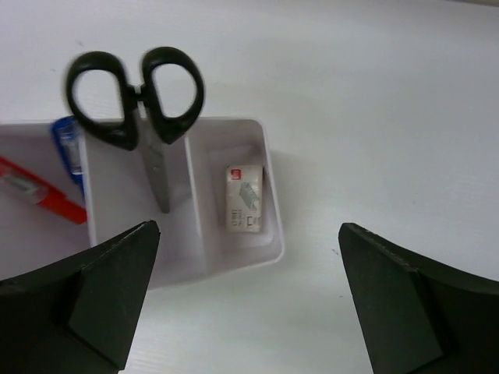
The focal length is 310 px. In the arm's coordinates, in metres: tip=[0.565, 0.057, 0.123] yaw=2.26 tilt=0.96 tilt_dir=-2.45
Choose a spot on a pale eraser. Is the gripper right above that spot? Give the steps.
Pale eraser: at (243, 218)
Where the gripper would land: (249, 225)
Error right in the picture ≈ -0.005 m
Error up in the picture ≈ 0.005 m
Picture right, in the arm's axes = (cos(yaw), sin(yaw)) = (cos(2.26), sin(2.26)) = (-0.636, 0.772)
Picture up, in the arm's axes = (-sin(yaw), cos(yaw)) = (-0.772, -0.636)
Move = error right × picture right + error up × picture up = -0.005 × (-0.636, 0.772) + 0.005 × (-0.772, -0.636) = (-0.001, -0.007) m
Target = tip + move = (0.565, 0.057) + (-0.001, -0.007) = (0.564, 0.050) m
Distance to move = √((-0.001)² + (-0.007)²) = 0.007 m
Lined up (within 0.02 m)? 0.007 < 0.02, so yes
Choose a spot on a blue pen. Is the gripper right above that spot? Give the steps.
Blue pen: at (65, 132)
Where the gripper would land: (249, 225)
Error right in the picture ≈ -0.091 m
Error up in the picture ≈ 0.047 m
Picture right, in the arm's axes = (cos(yaw), sin(yaw)) = (cos(2.26), sin(2.26)) = (-0.636, 0.772)
Picture up, in the arm's axes = (-sin(yaw), cos(yaw)) = (-0.772, -0.636)
Move = error right × picture right + error up × picture up = -0.091 × (-0.636, 0.772) + 0.047 × (-0.772, -0.636) = (0.022, -0.100) m
Target = tip + move = (0.565, 0.057) + (0.022, -0.100) = (0.587, -0.043) m
Distance to move = √(0.022² + (-0.100)²) = 0.102 m
Lined up (within 0.02 m)? 0.102 ≥ 0.02, so no
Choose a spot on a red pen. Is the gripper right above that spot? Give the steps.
Red pen: at (19, 182)
Where the gripper would land: (249, 225)
Error right in the picture ≈ -0.117 m
Error up in the picture ≈ 0.023 m
Picture right, in the arm's axes = (cos(yaw), sin(yaw)) = (cos(2.26), sin(2.26)) = (-0.636, 0.772)
Picture up, in the arm's axes = (-sin(yaw), cos(yaw)) = (-0.772, -0.636)
Move = error right × picture right + error up × picture up = -0.117 × (-0.636, 0.772) + 0.023 × (-0.772, -0.636) = (0.057, -0.105) m
Target = tip + move = (0.565, 0.057) + (0.057, -0.105) = (0.622, -0.048) m
Distance to move = √(0.057² + (-0.105)²) = 0.119 m
Lined up (within 0.02 m)? 0.119 ≥ 0.02, so no
